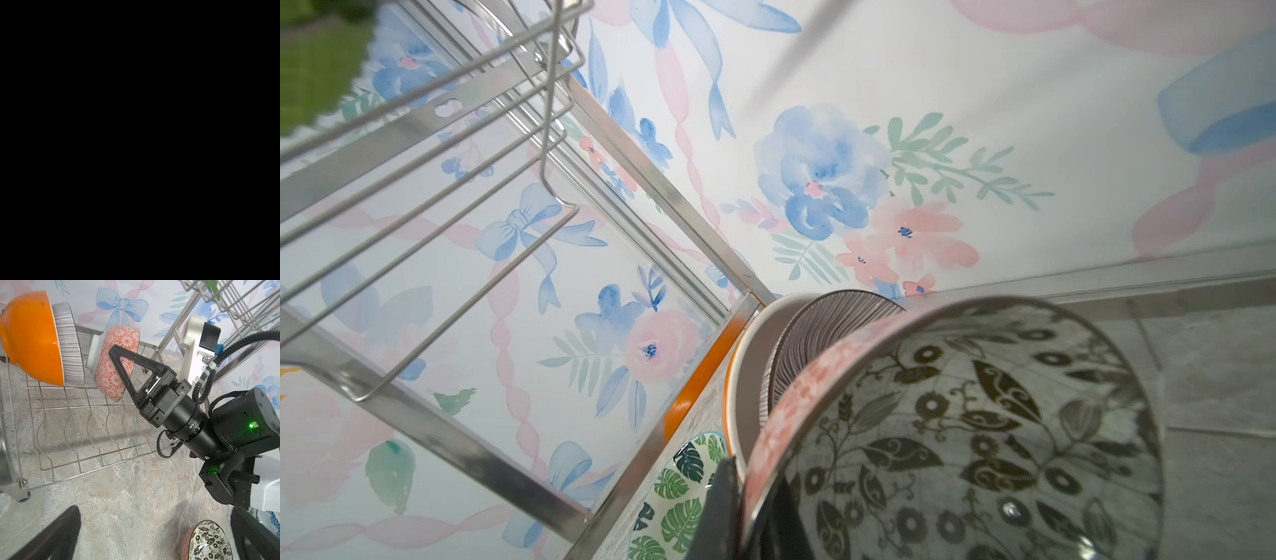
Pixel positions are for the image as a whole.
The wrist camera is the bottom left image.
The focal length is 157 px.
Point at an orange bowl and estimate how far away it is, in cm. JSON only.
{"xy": [31, 341], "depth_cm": 18.7}
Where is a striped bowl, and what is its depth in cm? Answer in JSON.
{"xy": [69, 343], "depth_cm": 20.7}
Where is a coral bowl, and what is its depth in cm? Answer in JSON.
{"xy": [106, 377], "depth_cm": 22.2}
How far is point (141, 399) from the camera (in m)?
0.212
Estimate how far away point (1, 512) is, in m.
0.207
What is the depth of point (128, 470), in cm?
32.6
